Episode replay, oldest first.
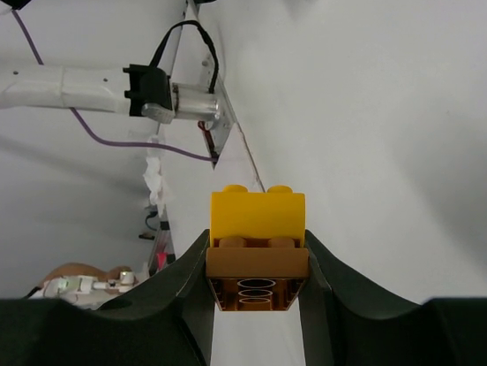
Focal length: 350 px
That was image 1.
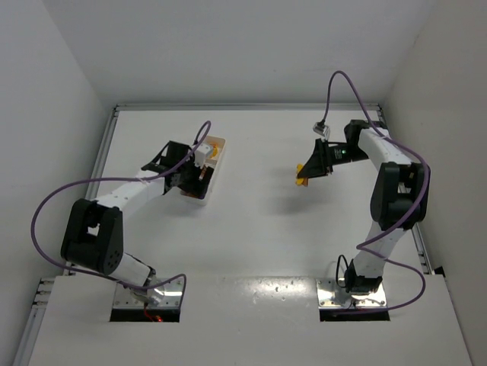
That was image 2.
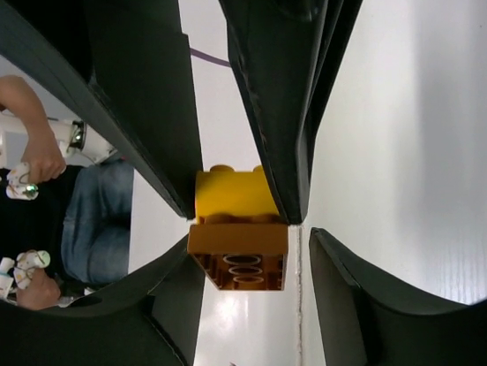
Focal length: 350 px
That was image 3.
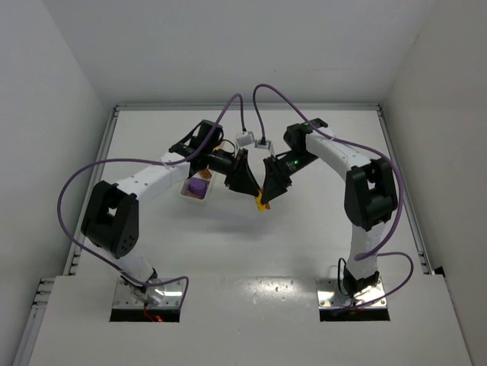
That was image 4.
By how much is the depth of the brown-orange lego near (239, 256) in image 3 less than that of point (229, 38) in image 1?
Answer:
50.8 centimeters
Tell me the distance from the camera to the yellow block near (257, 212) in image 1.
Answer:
roughly 11.4 centimeters
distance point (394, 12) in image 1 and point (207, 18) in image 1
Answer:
roughly 52.2 centimeters
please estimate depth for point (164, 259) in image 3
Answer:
roughly 10.9 centimeters
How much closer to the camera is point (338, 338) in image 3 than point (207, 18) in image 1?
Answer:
63.8 centimeters
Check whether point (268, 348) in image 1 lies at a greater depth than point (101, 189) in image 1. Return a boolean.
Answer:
false
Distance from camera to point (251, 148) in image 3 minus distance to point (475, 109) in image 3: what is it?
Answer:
roughly 23.1 centimeters
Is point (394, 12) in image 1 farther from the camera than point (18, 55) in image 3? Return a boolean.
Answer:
true
